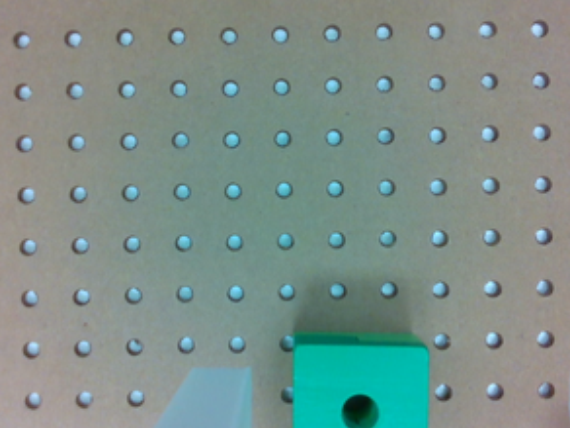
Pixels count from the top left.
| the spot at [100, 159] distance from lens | 29.8 cm |
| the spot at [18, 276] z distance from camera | 29.9 cm |
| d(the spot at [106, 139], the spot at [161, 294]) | 8.1 cm |
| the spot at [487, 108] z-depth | 29.9 cm |
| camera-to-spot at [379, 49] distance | 29.8 cm |
